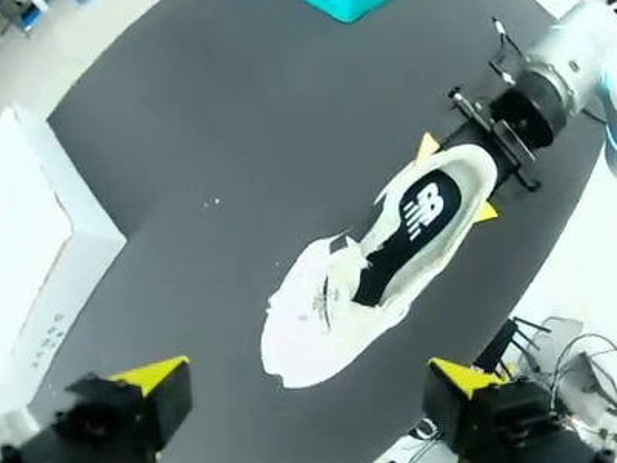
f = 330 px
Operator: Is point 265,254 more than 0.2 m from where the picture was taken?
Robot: yes
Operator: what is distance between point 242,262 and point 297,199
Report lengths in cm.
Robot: 9.3 cm
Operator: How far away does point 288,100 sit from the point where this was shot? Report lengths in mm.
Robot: 373 mm
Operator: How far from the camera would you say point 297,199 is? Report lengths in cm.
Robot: 35.8 cm
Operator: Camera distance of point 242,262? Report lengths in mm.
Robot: 352 mm
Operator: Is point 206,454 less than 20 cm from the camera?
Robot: no
